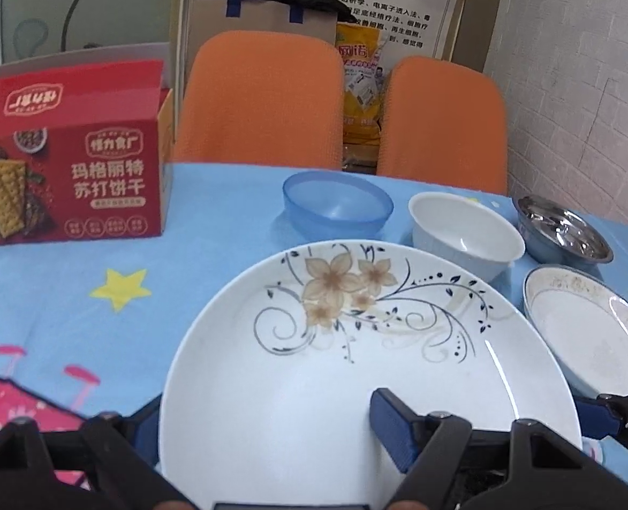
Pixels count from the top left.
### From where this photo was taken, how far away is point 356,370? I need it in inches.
6.6 inches or so.

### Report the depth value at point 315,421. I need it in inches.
Point 315,421 sits about 5.7 inches away.

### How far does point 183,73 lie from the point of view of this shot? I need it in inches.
I'd estimate 42.7 inches.

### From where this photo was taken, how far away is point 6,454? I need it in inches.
About 2.5 inches from the camera.

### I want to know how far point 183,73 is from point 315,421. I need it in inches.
Roughly 47.0 inches.

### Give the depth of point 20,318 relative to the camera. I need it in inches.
Point 20,318 sits about 9.1 inches away.

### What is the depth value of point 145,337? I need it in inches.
It's about 9.5 inches away.

